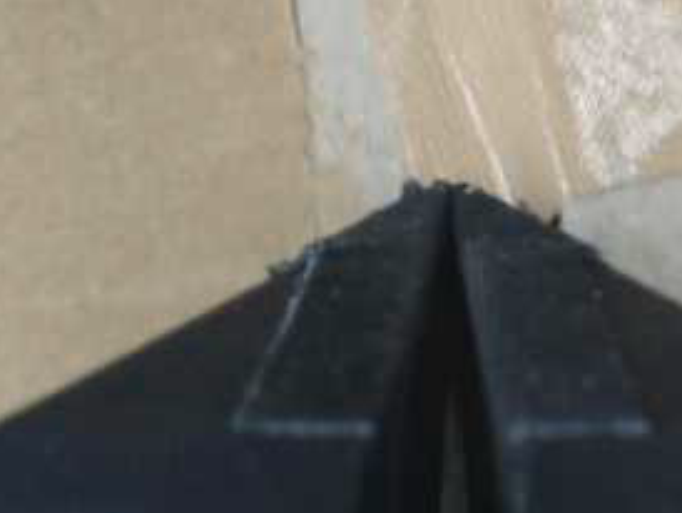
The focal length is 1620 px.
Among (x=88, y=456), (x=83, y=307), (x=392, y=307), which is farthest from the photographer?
(x=83, y=307)

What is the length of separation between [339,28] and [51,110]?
3.4cm

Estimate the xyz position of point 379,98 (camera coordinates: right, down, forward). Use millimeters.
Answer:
(4, -18, 183)

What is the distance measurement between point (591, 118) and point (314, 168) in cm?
3.1

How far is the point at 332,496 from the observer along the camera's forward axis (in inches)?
3.52

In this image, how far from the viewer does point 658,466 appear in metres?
0.093

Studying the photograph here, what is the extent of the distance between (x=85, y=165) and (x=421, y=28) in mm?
41

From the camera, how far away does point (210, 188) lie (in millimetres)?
179

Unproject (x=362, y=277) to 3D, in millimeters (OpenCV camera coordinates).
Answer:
(2, 2, 130)

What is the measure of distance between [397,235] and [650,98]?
4.7cm

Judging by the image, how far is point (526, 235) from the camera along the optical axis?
14.3 centimetres

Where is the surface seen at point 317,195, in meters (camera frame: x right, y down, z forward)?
(-0.003, -0.007, 0.177)

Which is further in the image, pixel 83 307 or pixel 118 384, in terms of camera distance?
pixel 83 307

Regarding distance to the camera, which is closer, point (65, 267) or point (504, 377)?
point (504, 377)

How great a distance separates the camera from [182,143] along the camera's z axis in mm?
182

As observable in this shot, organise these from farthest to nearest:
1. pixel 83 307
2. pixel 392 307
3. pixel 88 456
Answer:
pixel 83 307 → pixel 392 307 → pixel 88 456

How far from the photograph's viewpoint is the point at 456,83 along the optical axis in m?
0.183

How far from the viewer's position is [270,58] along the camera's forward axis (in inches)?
7.34

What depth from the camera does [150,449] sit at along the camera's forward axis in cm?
9.8

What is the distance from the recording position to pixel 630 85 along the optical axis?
17.8cm

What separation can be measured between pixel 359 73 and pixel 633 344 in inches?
3.09

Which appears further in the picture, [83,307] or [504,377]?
[83,307]
